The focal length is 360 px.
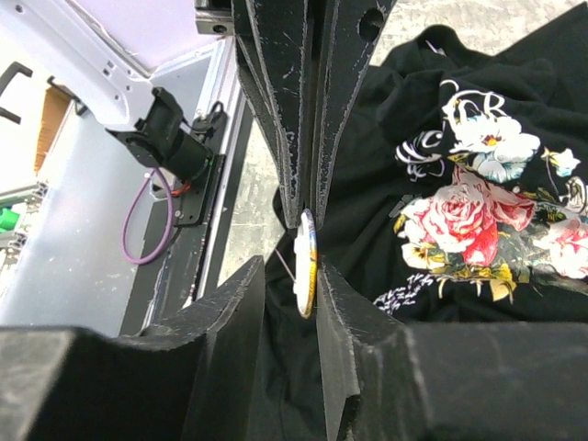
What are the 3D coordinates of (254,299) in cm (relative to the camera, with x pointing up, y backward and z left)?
(-2.8, -12.3, 1.6)

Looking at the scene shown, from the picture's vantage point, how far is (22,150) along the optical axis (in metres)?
0.993

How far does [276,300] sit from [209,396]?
303mm

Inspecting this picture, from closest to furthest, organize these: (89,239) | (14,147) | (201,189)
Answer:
(201,189), (89,239), (14,147)

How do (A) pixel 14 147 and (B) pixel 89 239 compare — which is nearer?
(B) pixel 89 239

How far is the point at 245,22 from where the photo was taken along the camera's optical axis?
5.32 inches

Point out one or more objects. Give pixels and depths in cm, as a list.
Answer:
- disc (305, 262): 13.4 cm
- shirt (367, 184): 38.8 cm

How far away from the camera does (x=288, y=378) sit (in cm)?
35.9

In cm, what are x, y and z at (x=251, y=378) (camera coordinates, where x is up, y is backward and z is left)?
(-5.2, -11.8, 1.6)

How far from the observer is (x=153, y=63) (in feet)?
2.527

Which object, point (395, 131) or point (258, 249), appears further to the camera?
point (258, 249)

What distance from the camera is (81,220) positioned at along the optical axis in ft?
2.211

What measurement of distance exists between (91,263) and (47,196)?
295mm

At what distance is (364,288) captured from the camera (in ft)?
1.157

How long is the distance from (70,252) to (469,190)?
2.169 ft

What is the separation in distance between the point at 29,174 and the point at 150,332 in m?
1.071

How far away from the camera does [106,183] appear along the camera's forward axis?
68.4 cm

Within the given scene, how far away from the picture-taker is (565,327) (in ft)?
0.112
